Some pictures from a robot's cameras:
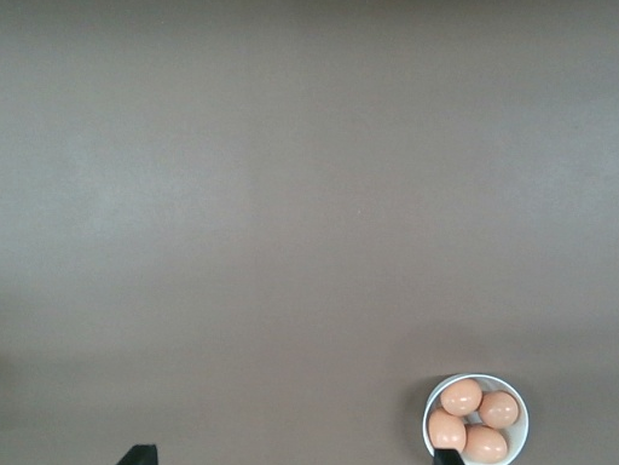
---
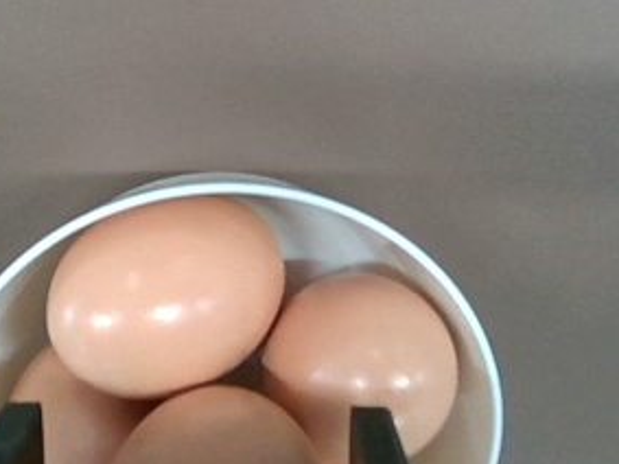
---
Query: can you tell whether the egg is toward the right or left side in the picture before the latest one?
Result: Right
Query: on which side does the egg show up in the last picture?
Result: Left
